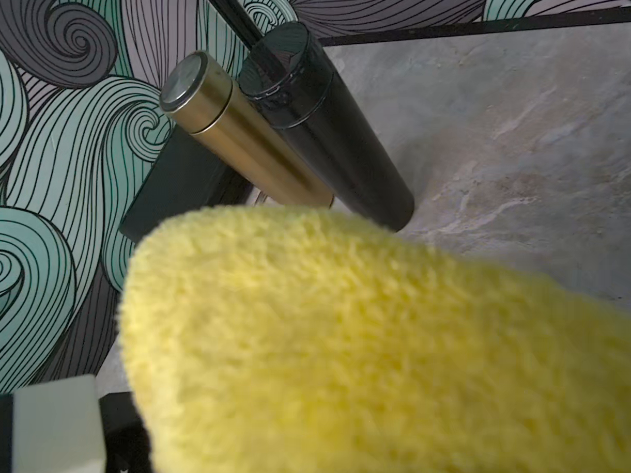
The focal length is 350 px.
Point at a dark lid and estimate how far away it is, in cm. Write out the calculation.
Position in the image: (288, 69)
Edge pixels: (254, 105), (319, 44)
Size in the image = sqrt((319 - 254)^2 + (105 - 44)^2) = 89 px
Real size: about 5.7 cm
Distance from the camera = focal length * real size / size in the image = 350 * 5.7 / 89 = 22.4 cm
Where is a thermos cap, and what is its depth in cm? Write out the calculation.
Position in the image: (195, 95)
Edge pixels: (173, 118), (220, 66)
Size in the image = sqrt((220 - 173)^2 + (118 - 66)^2) = 70 px
Real size: about 5.8 cm
Distance from the camera = focal length * real size / size in the image = 350 * 5.8 / 70 = 29.0 cm
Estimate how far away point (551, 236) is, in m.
0.322
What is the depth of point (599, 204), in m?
0.313
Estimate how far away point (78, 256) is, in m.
0.586
